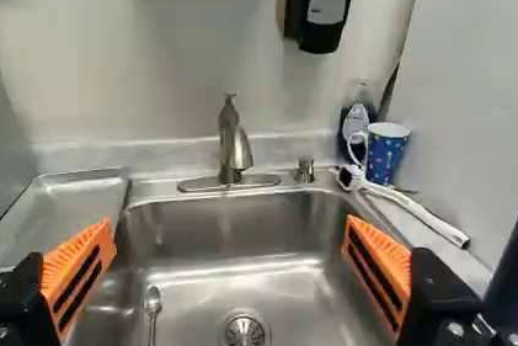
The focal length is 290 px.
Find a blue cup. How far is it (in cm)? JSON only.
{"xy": [386, 154], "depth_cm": 67.4}
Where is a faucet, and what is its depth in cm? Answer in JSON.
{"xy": [233, 152], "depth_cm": 49.9}
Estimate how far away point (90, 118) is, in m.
0.736
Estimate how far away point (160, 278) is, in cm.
71.8
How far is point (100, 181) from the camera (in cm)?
75.6
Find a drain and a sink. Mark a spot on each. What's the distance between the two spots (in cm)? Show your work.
Drain: pixel (245, 337), depth ≈ 61.9 cm
Sink: pixel (294, 250), depth ≈ 77.0 cm
Offset in the image plane ≈ 19.4 cm
Depth offset = 77.0 - 61.9 = 15.1 cm
Straight-line distance = sqrt(offset in the image plane^2 + depth offset^2) = sqrt(19.4^2 + 15.1^2) = 24.6 cm
